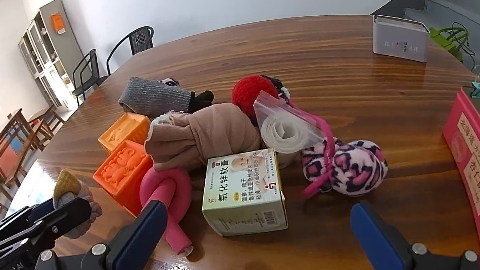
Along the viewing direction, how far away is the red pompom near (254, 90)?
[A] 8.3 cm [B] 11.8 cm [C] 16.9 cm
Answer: C
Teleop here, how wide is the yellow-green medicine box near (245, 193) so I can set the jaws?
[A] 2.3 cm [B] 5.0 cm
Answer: B
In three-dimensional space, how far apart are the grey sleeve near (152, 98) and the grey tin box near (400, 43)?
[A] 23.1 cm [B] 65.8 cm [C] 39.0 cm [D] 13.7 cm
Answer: C
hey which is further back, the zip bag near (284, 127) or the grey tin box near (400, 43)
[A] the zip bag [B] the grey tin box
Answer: B
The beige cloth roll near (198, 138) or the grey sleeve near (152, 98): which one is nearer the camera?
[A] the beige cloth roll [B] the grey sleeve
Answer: A
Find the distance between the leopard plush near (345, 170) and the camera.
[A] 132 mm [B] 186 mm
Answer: A
